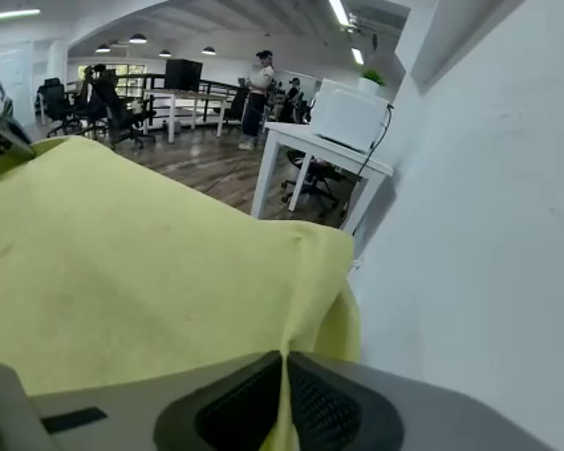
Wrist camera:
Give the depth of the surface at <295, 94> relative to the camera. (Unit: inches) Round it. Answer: around 184 inches
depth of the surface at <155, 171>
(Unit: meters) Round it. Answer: around 1.87 meters
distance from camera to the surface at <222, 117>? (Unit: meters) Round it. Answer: around 3.35 meters
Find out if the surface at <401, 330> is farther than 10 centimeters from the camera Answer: yes
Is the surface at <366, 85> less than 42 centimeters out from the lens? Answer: no
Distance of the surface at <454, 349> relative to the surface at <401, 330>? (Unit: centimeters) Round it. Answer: around 13 centimeters
